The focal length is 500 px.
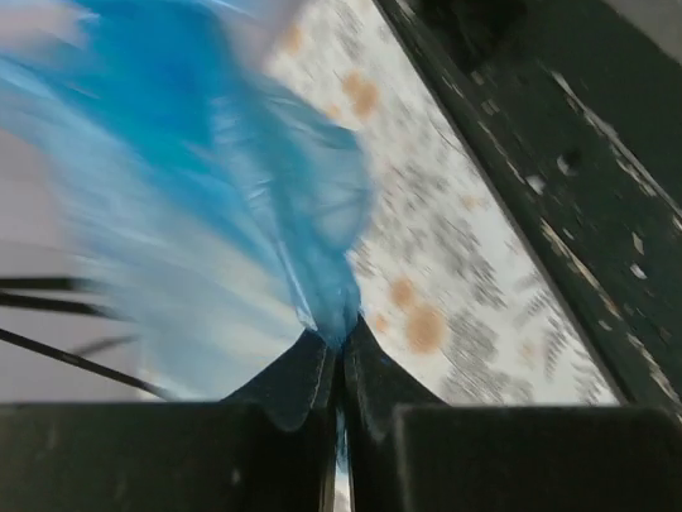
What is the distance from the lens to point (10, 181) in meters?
0.812

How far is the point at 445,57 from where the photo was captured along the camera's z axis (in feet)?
1.502

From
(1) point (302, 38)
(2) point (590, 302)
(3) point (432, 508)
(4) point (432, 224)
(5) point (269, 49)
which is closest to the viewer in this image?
(3) point (432, 508)

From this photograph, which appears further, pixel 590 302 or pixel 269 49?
pixel 269 49

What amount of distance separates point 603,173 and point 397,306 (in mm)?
196

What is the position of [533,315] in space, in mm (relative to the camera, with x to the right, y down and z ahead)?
(134, 41, 341)

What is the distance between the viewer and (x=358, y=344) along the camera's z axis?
10.9 cm

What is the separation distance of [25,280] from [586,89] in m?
0.651

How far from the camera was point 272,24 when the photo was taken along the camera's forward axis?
0.705 meters

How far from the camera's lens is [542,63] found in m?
0.377

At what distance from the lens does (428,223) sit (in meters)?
0.430

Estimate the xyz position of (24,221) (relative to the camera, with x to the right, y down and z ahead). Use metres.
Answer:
(-0.566, -0.061, 0.885)

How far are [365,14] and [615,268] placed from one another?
1.334 feet

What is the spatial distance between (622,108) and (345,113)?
0.987 ft

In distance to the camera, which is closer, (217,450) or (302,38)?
(217,450)

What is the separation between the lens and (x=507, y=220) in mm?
373

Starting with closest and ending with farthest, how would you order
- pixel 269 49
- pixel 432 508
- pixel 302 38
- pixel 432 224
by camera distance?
pixel 432 508
pixel 432 224
pixel 302 38
pixel 269 49

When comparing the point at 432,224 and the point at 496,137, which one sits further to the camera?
the point at 432,224

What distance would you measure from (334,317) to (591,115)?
29.6cm

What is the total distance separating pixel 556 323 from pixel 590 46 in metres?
0.199

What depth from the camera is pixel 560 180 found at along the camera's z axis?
1.147ft

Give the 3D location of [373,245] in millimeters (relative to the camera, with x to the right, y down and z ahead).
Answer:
(31, -10, 479)

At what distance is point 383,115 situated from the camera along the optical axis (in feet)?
1.661
